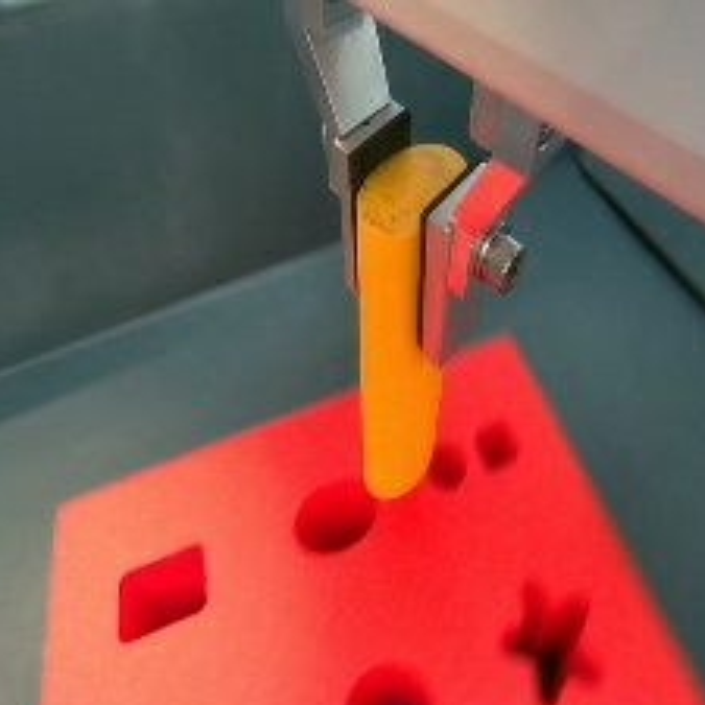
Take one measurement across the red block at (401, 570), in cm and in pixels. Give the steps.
Real size: about 24.2 cm
Edges: (54, 570), (634, 570)
Size in the image = 634 - 54 = 580 px
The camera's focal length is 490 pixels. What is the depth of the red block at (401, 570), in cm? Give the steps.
Depth = focal length * real size / size in the image = 490 * 24.2 / 580 = 20.4 cm
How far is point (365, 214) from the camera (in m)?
0.124
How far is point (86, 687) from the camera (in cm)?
18.3
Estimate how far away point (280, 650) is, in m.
0.188
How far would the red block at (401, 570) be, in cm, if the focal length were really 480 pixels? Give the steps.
Depth = focal length * real size / size in the image = 480 * 24.2 / 580 = 20.0 cm
